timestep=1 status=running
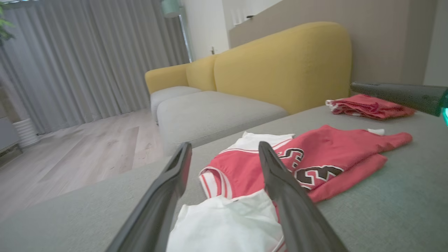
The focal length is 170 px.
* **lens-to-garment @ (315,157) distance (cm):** 27.4
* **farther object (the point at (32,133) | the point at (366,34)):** point at (32,133)
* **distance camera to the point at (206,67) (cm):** 174.1
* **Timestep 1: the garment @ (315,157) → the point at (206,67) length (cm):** 166.2
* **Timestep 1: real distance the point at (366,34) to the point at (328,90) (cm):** 27.4
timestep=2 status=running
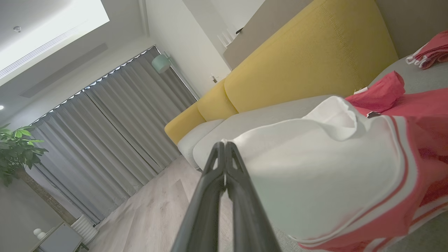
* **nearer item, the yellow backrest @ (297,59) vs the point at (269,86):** yellow backrest @ (297,59)
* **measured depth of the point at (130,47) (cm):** 312.4
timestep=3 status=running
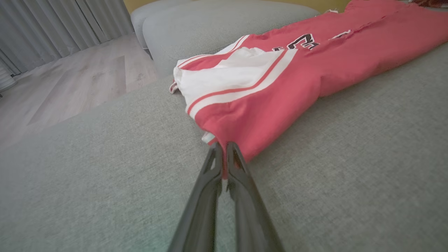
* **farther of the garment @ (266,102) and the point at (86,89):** point at (86,89)
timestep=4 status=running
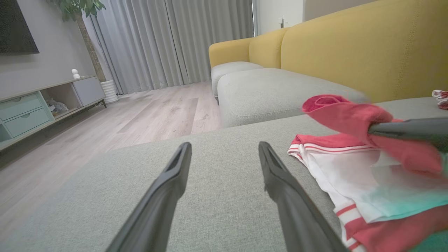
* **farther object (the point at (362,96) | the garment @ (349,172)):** point at (362,96)
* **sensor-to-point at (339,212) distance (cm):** 16.8
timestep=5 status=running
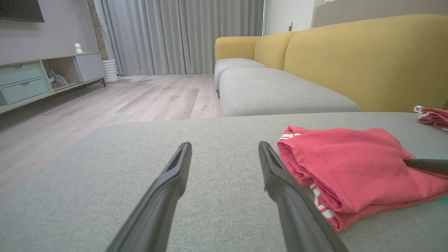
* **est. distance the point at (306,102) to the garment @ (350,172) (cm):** 51.3
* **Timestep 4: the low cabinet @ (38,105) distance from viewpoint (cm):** 153.9
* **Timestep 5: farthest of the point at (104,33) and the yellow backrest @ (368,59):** point at (104,33)
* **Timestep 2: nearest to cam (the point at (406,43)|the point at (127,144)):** point at (406,43)
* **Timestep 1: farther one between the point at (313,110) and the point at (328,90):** point at (328,90)
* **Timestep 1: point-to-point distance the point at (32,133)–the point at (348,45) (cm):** 362.3
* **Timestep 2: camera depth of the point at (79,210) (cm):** 286.4
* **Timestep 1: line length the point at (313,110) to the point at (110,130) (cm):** 246.8
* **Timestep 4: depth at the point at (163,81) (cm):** 350.4
